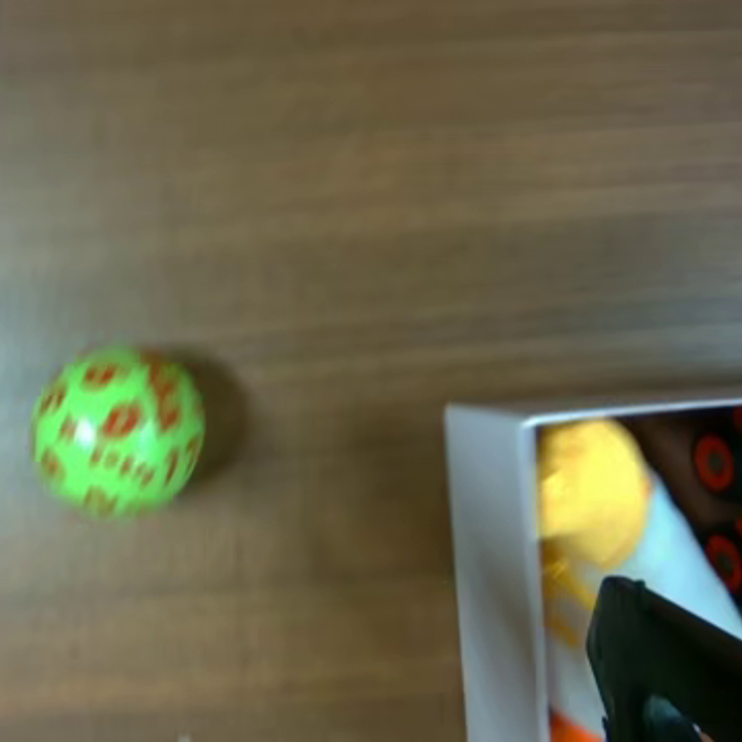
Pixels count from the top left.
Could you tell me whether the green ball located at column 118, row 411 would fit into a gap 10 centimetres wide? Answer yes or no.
Yes

